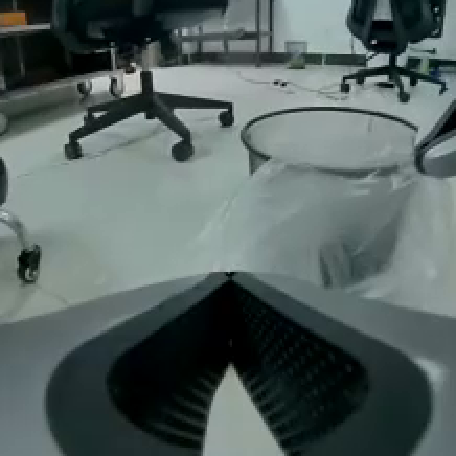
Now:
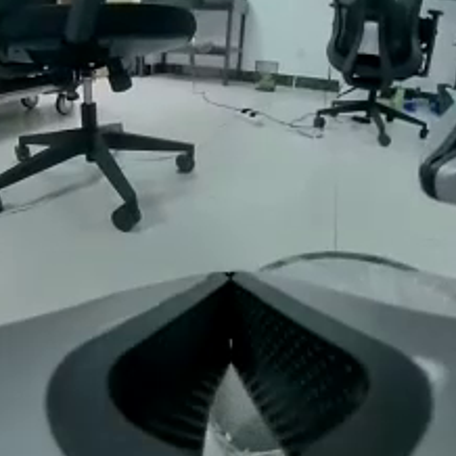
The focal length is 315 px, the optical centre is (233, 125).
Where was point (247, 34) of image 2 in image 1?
[276, 17]
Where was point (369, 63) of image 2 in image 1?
[384, 28]
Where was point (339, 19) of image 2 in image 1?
out of view
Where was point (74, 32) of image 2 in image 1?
[139, 10]
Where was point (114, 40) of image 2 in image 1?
[166, 15]
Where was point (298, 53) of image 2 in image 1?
[323, 31]
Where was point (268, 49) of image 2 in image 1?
[296, 29]
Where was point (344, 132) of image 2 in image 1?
[368, 94]
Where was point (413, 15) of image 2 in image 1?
out of view
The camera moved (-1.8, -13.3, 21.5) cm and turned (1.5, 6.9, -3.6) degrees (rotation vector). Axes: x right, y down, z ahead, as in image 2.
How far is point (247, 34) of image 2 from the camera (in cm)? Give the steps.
Match in image 1: (276, 17)
Lens distortion: small
Without the rotation = (276, 17) rotated by (-1.5, -6.9, 3.6) degrees = (244, 29)
Shift in y = 29 − 34 = -5 px, too small to triangulate
Depth ≈ 318.4 cm
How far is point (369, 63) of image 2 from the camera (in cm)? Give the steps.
Match in image 1: (384, 28)
Lens distortion: too large to triangulate
Depth ≈ 148.3 cm
